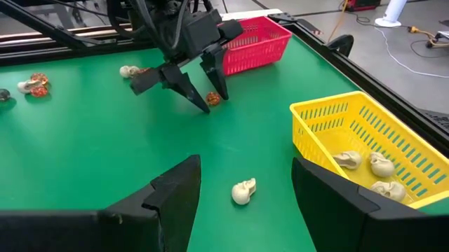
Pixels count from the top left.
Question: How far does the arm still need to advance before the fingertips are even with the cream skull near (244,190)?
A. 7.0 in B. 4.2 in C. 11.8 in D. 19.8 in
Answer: B

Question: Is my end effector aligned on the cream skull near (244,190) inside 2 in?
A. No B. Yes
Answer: A

